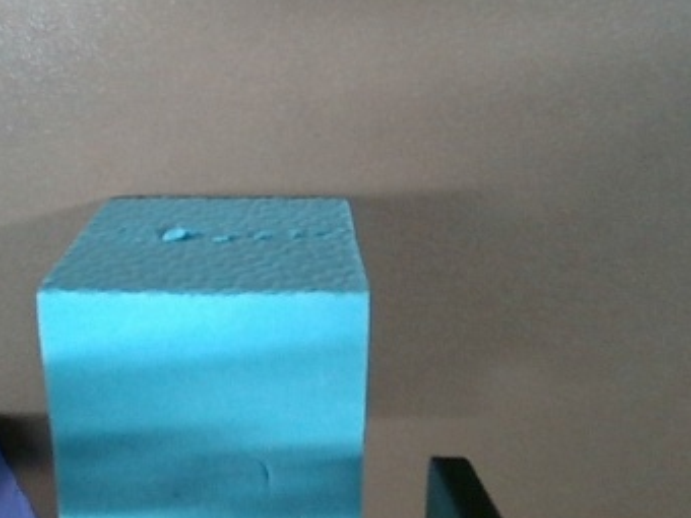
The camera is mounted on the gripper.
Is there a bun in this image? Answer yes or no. No
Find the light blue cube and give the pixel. [206, 386]
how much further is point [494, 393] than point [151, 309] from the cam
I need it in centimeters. ~7.7 cm
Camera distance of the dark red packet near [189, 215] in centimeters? Can't see any dark red packet
